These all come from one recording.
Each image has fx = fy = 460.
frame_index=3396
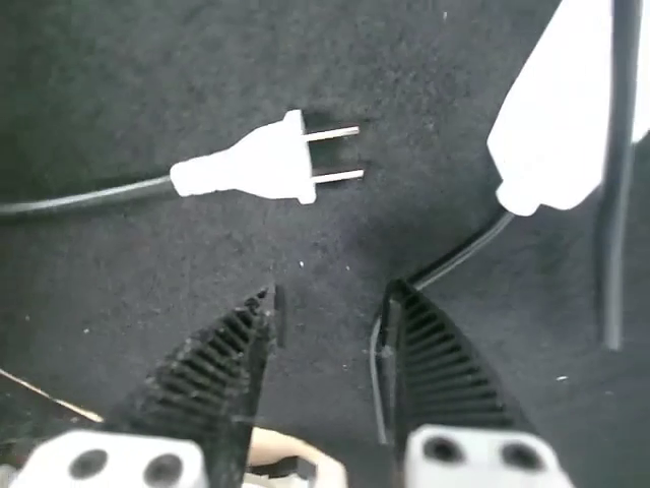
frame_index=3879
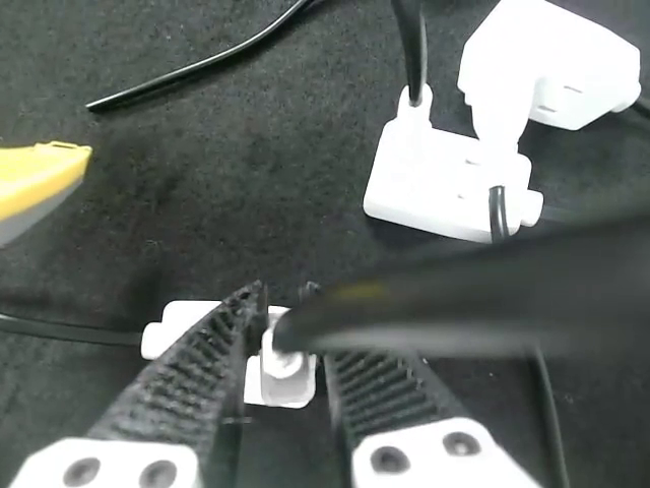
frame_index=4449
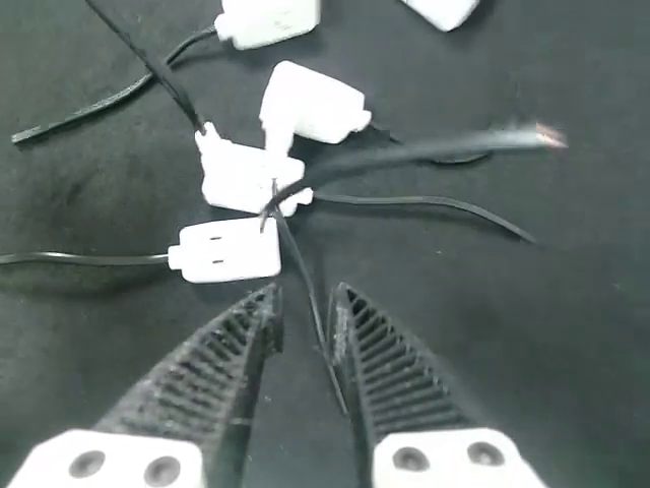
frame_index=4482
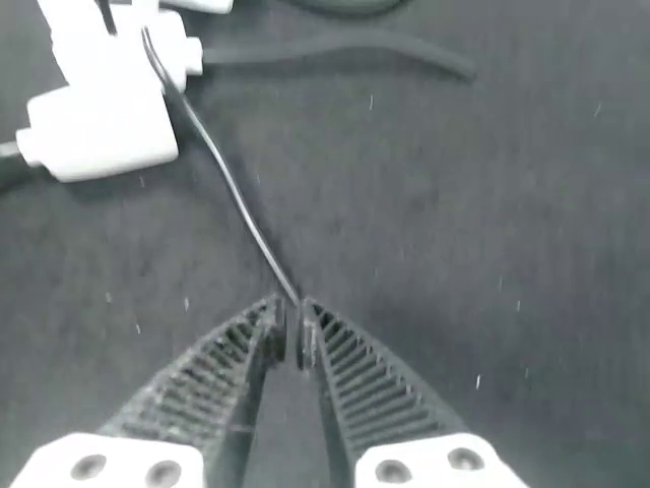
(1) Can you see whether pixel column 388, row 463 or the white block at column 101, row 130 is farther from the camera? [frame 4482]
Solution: The white block at column 101, row 130
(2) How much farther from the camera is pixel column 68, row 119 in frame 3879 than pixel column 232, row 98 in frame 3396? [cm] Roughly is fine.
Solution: 5 centimetres
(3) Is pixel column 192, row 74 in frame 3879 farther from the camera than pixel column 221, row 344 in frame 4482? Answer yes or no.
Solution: Yes
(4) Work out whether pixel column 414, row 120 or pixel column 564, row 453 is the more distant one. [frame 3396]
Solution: Pixel column 564, row 453
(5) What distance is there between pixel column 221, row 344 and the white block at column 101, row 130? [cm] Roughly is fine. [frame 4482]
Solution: 11 centimetres
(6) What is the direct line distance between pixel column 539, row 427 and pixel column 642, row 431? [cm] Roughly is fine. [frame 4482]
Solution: 4 centimetres
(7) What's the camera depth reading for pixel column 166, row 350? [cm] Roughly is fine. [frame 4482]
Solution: 17 centimetres
